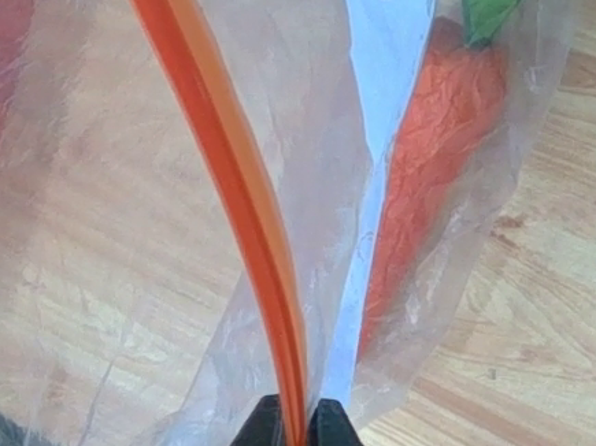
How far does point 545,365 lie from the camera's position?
34.4cm

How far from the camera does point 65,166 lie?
0.413 m

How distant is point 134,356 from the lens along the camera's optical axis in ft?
1.393

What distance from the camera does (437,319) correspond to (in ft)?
1.175

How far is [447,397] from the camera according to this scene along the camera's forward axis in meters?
0.364

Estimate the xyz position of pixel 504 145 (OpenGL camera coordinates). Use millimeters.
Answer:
(77, 28, -332)

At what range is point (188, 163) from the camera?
38.7 centimetres

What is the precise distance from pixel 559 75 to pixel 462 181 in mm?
52

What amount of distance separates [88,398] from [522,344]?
0.221 meters

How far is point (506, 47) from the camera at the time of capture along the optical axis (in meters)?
0.318

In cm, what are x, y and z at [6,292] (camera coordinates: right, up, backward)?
(-14.8, -3.6, -44.6)

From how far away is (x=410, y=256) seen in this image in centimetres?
35.2

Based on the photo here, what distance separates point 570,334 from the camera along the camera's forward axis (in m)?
0.338

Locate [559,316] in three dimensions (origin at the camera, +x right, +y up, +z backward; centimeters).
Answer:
(10.1, -3.6, -33.8)

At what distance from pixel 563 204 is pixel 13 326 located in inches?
11.02

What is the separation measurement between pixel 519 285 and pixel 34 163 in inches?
9.04
